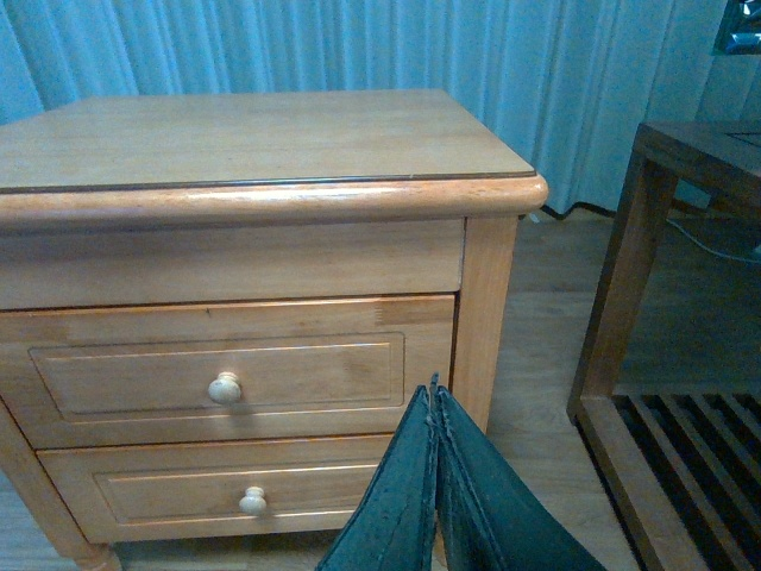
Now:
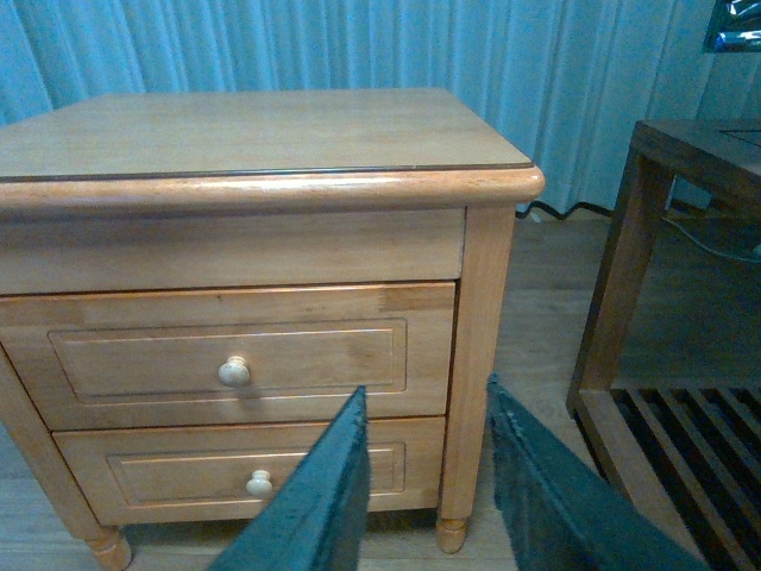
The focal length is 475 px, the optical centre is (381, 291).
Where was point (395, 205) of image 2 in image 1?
[391, 216]
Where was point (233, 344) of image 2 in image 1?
[224, 360]
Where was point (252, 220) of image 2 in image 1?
[242, 232]
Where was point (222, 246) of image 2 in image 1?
[211, 259]
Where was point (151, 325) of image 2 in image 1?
[137, 341]
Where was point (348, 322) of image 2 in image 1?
[344, 337]
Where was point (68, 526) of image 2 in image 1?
[55, 545]
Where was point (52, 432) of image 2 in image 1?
[36, 450]
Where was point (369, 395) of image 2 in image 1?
[365, 410]
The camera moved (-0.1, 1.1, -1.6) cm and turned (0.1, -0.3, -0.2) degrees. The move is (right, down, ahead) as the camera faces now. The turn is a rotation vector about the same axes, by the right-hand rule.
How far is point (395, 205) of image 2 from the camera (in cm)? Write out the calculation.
Match in image 1: (391, 216)
Lens distortion: small
Corrected for the turn = (391, 216) rotated by (-0.1, 0.3, 0.2) degrees = (394, 217)
Disparity in y = 217 - 205 = 12 px
Pixels from centre = 217 - 291 = -74 px
Depth = (focal length * move down - pixels from centre * move ahead) / disparity = (475 * 1.1 - (-74) * (-1.6)) / 12 = (522.5 - 118.4) / 12 = 404.1 / 12 = 33.7 cm
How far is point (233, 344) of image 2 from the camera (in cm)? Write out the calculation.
Match in image 1: (224, 360)
Lens distortion: small
Corrected for the turn = (224, 360) rotated by (-0.1, 0.3, 0.2) degrees = (226, 360)
Disparity in y = 360 - 344 = 16 px
Pixels from centre = 360 - 291 = 69 px
Depth = (focal length * move down - pixels from centre * move ahead) / disparity = (475 * 1.1 - 69 * (-1.6)) / 16 = (522.5 - (-110.4)) / 16 = 632.9 / 16 = 39.6 cm
